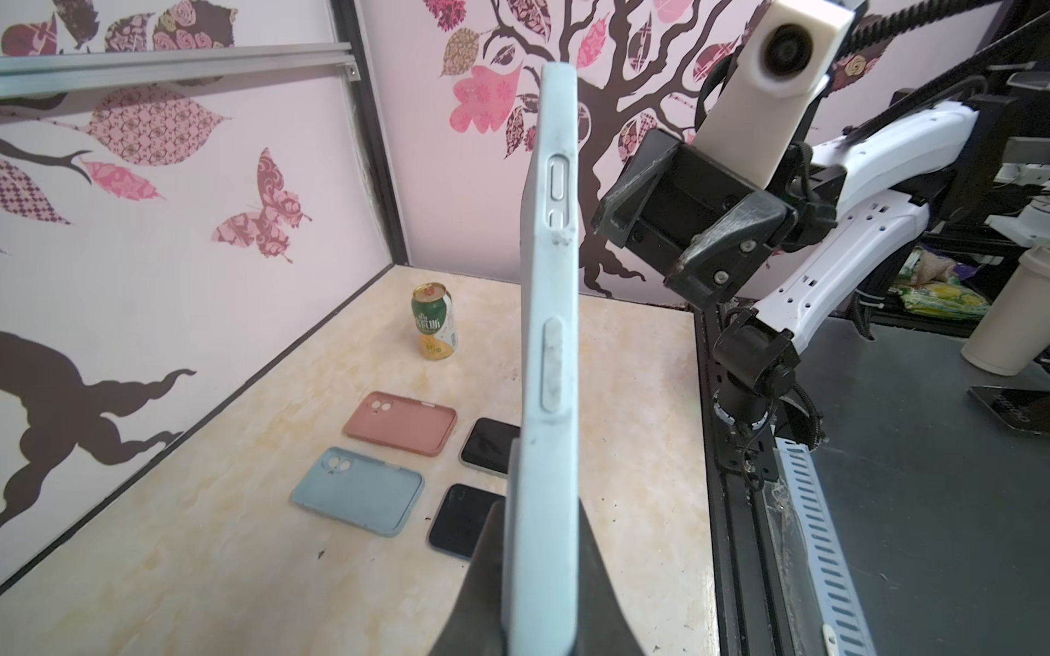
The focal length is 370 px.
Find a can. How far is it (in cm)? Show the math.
Position in the image: (432, 299)
Edges: (427, 283), (442, 358)
Apparent span = sqrt((442 - 427)**2 + (358 - 283)**2) = 76 px
Real span ~ 12.3 cm
Distance = focal length * real span / apparent span = 370 * 12.3 / 76 = 59.9 cm
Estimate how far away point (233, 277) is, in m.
0.622
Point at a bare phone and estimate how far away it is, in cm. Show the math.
Position in the image: (486, 449)
Edges: (481, 469), (497, 420)
Apparent span = sqrt((497 - 481)**2 + (469 - 420)**2) = 52 px
Real span ~ 6.7 cm
Distance = focal length * real span / apparent span = 370 * 6.7 / 52 = 47.7 cm
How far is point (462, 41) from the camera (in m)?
0.700
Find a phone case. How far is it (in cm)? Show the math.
Position in the image: (399, 422)
Edges: (394, 446), (406, 398)
Apparent span = sqrt((406 - 394)**2 + (446 - 398)**2) = 49 px
Real span ~ 7.2 cm
Distance = focal length * real span / apparent span = 370 * 7.2 / 49 = 54.4 cm
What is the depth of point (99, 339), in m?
0.467
